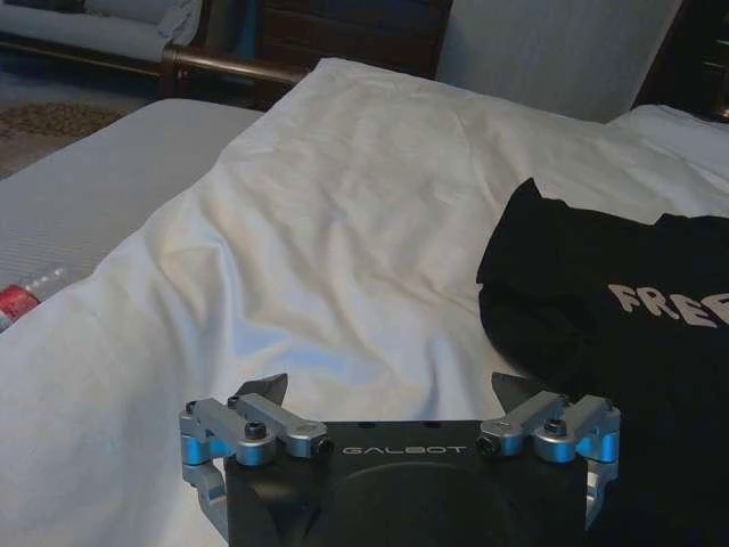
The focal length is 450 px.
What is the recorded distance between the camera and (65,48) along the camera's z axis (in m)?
2.553

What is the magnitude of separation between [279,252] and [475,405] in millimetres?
235

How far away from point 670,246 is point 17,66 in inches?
149.44

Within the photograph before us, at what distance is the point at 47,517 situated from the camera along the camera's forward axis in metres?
0.208

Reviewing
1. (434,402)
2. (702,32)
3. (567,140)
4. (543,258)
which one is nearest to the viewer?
(434,402)

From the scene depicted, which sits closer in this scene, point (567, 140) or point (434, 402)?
point (434, 402)

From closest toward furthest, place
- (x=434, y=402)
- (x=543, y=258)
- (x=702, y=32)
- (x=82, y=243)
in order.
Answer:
1. (x=434, y=402)
2. (x=543, y=258)
3. (x=82, y=243)
4. (x=702, y=32)

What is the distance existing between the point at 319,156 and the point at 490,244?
0.312 metres

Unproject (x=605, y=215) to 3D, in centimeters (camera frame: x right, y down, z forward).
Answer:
(35.3, -9.6, 66.0)

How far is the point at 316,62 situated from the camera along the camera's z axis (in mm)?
2733

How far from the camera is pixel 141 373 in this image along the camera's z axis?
11.20 inches

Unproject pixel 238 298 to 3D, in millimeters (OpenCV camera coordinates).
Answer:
(-107, 15, 375)

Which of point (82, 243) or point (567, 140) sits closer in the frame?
point (82, 243)

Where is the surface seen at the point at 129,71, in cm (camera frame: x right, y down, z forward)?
(-139.5, -123.1, 261.5)

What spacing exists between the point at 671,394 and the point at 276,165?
514 mm

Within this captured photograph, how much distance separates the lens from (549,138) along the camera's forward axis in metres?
1.044

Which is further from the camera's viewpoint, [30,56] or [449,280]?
[30,56]

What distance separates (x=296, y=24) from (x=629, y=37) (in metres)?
2.247

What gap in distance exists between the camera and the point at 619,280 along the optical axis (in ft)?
1.711

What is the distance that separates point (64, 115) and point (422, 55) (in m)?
2.037

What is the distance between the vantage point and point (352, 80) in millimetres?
1259

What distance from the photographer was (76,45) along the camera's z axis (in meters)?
2.528

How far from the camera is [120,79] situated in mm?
3065
